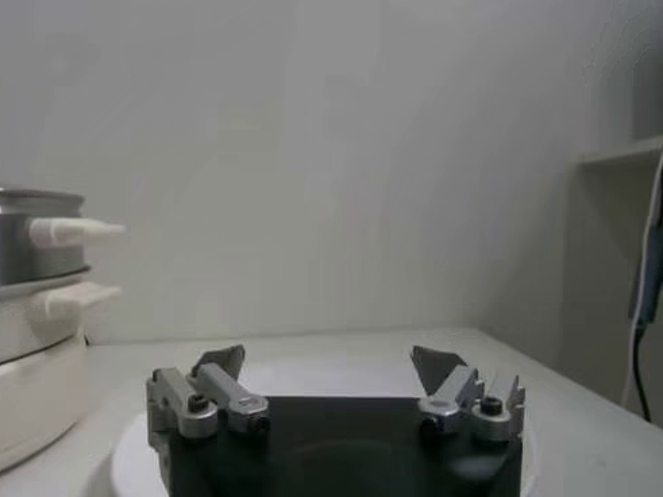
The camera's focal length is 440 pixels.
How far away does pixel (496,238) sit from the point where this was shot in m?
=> I'd estimate 0.785 meters.
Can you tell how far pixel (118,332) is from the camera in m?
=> Maybe 0.702 meters.
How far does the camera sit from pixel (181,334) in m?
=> I'd estimate 0.717 meters.
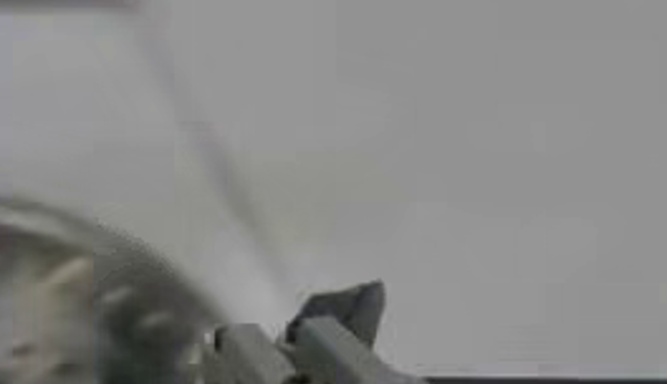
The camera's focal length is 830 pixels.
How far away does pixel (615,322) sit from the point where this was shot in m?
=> I'd estimate 0.435 meters.
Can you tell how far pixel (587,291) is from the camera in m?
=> Maybe 0.447 meters.
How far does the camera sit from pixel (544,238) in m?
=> I'd estimate 0.468 meters.
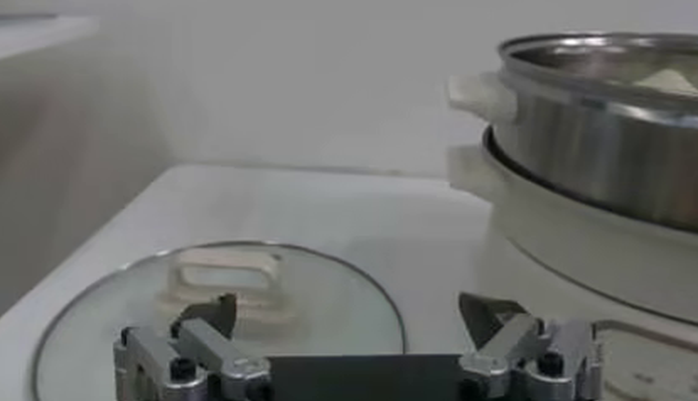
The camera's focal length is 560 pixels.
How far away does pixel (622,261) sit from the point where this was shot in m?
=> I'd estimate 0.330 meters.
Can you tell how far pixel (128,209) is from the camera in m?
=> Maybe 0.648 meters.
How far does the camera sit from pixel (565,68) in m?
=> I'd estimate 0.498 meters.
